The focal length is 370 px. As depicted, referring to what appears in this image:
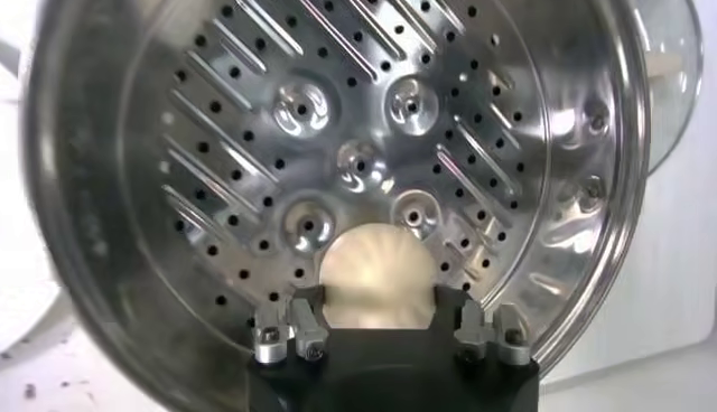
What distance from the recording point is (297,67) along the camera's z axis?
0.226m

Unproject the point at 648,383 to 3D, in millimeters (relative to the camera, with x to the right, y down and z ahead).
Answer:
(369, 227, 470)

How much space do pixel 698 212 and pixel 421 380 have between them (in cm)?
57.9

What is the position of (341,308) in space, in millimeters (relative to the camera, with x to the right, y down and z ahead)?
(-13, 62, 225)

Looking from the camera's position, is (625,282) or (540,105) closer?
(540,105)

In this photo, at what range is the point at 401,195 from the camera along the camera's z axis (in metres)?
0.254

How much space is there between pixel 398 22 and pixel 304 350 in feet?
0.669

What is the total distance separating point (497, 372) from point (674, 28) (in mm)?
528

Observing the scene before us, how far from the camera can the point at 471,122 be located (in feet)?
0.847

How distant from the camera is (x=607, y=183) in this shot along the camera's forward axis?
0.747 ft

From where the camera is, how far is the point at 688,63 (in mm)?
455

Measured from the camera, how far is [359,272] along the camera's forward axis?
226 millimetres

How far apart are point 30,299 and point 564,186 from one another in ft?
1.510

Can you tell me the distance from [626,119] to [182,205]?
26.8cm

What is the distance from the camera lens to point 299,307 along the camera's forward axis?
17.4 cm

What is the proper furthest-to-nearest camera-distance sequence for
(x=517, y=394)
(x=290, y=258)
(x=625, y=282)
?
(x=625, y=282) → (x=290, y=258) → (x=517, y=394)

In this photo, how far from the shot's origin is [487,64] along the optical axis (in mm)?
255

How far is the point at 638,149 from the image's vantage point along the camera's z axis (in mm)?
212

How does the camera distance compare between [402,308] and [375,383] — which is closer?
[375,383]

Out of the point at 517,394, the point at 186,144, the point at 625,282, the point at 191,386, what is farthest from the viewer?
the point at 625,282

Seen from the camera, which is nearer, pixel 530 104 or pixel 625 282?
pixel 530 104

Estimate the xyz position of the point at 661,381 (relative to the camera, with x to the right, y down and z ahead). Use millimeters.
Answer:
(387, 225, 472)

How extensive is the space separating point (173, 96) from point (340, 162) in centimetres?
10.5
